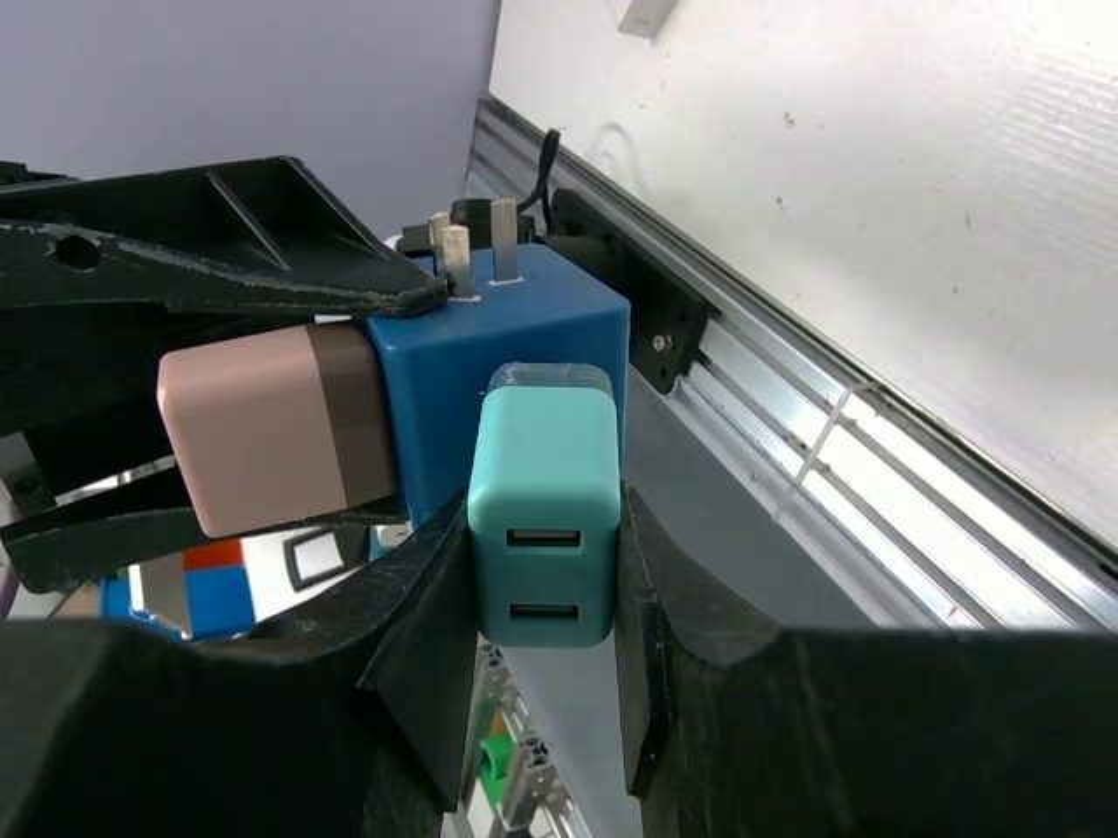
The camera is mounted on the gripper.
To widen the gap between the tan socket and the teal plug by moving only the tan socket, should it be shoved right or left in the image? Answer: left
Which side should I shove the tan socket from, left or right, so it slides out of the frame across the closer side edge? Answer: right
